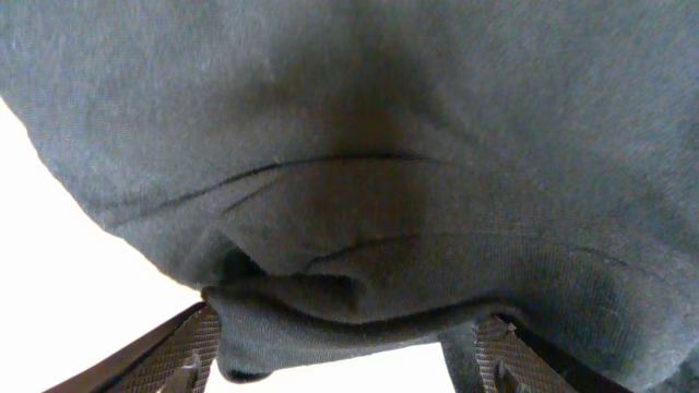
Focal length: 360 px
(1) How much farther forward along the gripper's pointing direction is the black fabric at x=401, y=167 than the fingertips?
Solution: 1.0 cm
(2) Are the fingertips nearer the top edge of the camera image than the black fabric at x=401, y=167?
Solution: no
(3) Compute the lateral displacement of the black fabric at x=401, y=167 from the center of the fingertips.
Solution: 1.3 cm right
